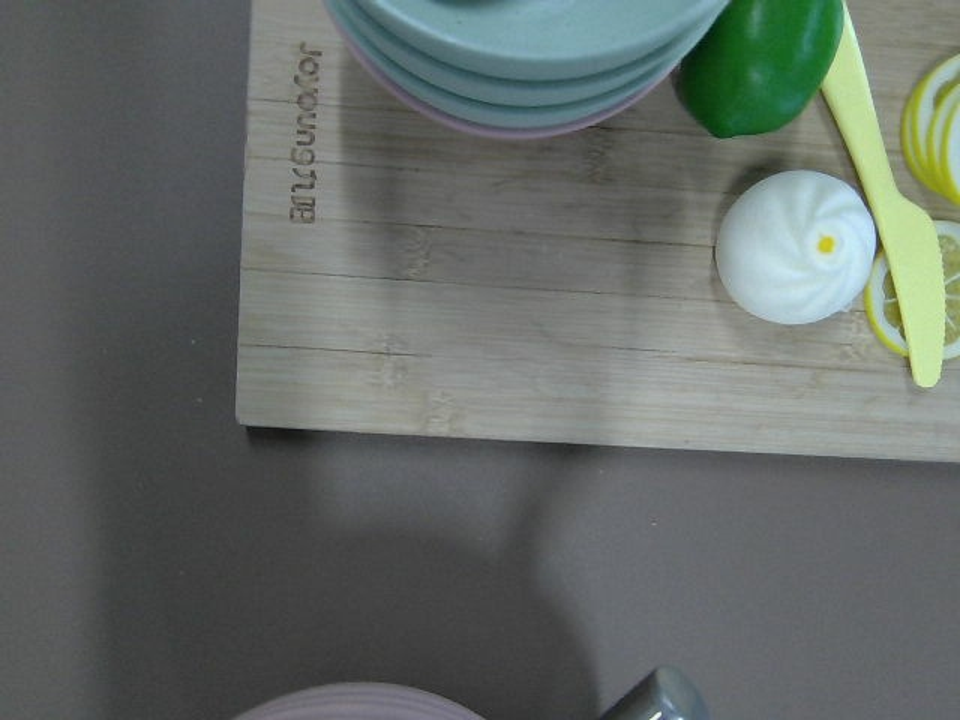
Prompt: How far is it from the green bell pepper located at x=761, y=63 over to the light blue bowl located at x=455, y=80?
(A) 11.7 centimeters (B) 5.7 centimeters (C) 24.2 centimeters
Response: A

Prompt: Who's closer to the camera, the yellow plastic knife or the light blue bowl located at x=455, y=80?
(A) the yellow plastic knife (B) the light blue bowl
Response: B

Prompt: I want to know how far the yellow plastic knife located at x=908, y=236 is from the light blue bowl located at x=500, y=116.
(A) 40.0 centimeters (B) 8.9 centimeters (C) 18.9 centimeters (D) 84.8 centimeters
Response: C

